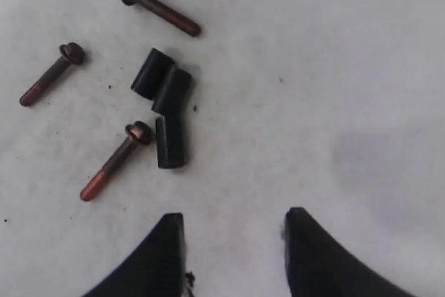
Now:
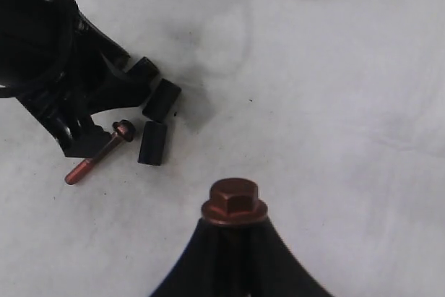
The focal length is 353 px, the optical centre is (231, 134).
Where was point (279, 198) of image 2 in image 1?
hidden
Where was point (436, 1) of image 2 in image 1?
out of view
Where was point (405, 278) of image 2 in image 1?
out of view
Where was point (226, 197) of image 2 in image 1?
moved
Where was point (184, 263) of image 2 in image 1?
on the gripper
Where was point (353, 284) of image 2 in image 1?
out of view
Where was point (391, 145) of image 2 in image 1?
out of view
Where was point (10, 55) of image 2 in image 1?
moved
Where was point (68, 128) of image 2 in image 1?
moved
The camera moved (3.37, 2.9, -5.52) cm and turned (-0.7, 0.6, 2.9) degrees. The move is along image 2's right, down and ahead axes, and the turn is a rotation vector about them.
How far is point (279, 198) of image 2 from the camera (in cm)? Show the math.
Same point in image 1: hidden, so can't triangulate
Depth by eye ≈ 25.6 cm
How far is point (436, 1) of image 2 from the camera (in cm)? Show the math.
Same point in image 1: out of view, so can't triangulate
Depth by eye ≈ 23.5 cm
